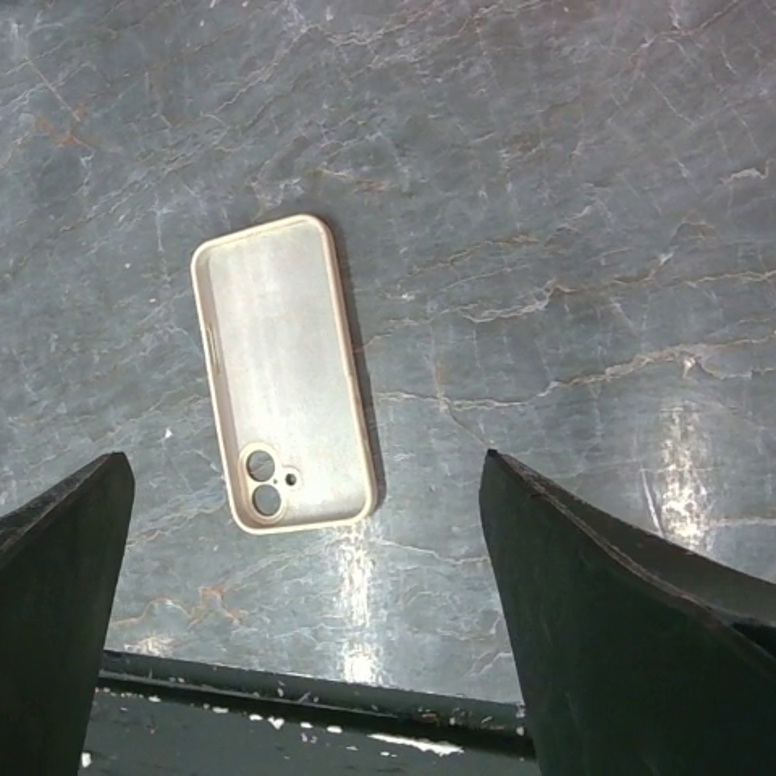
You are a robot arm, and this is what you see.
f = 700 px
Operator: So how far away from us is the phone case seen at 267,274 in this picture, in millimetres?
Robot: The depth is 354 mm.
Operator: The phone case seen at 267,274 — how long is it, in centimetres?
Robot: I'd guess 15.5 cm.
